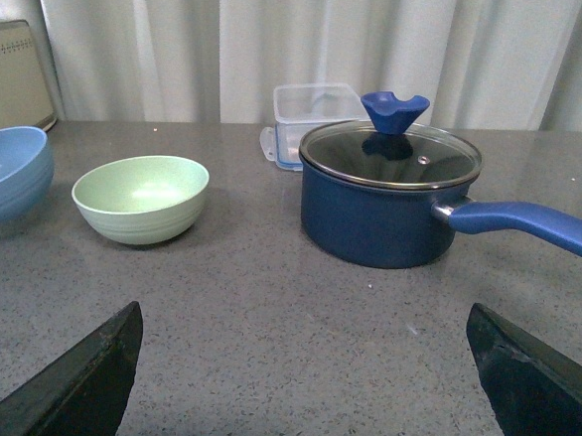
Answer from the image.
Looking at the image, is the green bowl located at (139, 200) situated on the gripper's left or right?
left
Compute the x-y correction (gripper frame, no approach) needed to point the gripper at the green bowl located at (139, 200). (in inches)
5.9 in to the left, 5.1 in down
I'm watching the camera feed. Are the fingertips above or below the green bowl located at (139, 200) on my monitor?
below
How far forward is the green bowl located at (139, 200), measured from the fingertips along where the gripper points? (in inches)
~12.8 in
